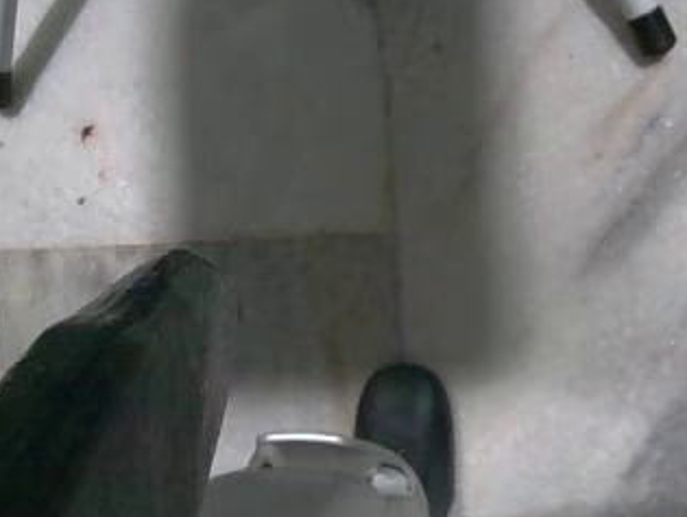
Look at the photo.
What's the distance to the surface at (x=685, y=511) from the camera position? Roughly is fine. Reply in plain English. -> Judging by eye, the surface at (x=685, y=511) is 0.59 metres from the camera.
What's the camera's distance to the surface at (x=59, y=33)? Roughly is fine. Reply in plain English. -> Judging by eye, the surface at (x=59, y=33) is 0.71 metres from the camera.
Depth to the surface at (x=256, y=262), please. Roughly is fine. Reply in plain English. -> The surface at (x=256, y=262) is at a depth of 0.66 metres.
